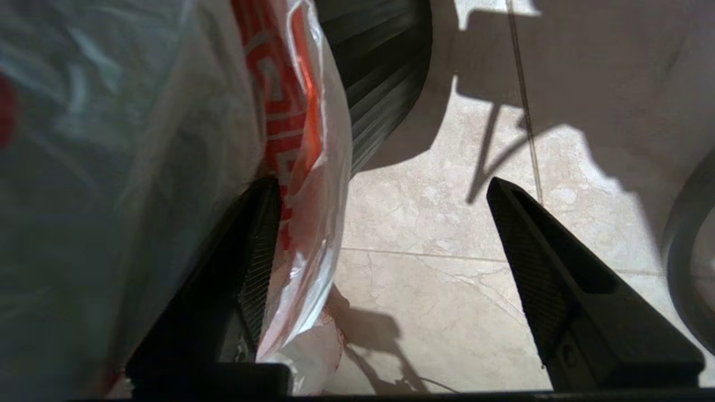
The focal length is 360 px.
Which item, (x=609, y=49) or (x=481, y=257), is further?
(x=481, y=257)

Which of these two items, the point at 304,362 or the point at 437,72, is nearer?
the point at 437,72

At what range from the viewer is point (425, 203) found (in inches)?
13.28

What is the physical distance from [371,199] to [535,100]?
178 millimetres

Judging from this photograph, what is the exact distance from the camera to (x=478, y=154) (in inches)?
11.21

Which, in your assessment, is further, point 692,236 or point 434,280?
point 434,280

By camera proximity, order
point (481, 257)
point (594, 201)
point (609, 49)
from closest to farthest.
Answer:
point (609, 49)
point (594, 201)
point (481, 257)

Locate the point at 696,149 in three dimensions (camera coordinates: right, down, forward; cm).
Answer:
(20.3, -3.2, 21.2)

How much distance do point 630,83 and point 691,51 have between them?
0.093 feet

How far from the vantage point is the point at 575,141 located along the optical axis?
244 mm

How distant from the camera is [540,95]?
24.0 cm

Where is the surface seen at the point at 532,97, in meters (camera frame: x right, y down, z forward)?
(0.119, -0.072, 0.244)

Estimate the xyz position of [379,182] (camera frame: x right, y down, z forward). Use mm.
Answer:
(22, -21, 352)

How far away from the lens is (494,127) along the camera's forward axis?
0.876 feet

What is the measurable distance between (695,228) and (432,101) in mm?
193

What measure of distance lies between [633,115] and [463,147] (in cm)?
11.0

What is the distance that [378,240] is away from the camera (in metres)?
0.396

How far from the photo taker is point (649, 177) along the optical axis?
9.15 inches

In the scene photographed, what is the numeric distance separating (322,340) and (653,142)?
1.362ft

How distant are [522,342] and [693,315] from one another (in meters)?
0.145

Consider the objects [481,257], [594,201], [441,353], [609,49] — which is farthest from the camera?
[441,353]

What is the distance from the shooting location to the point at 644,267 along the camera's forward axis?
265mm

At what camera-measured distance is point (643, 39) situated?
0.653 ft
